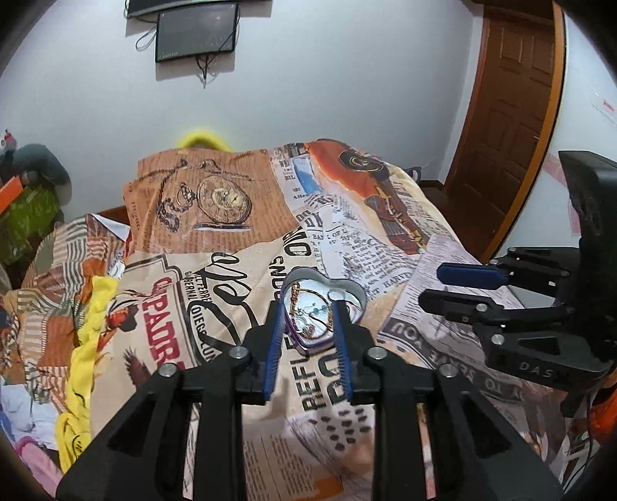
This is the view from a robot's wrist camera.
What's the distance to the spot at (157,168) from the camera position? [inches] -> The camera is 18 inches from the spot at (157,168).
Need depth of the spot at (370,105) from the camera. [inches] -> Close to 52 inches.
Does the spot at (263,195) fall at a range of less than 40 inches from the camera? Yes or no? -> Yes.
Distance of the spot at (270,141) relative to the spot at (370,105)? [inches] -> Close to 28 inches.
So how far away from us is the spot at (316,334) in this picture? [inches] -> About 9 inches.
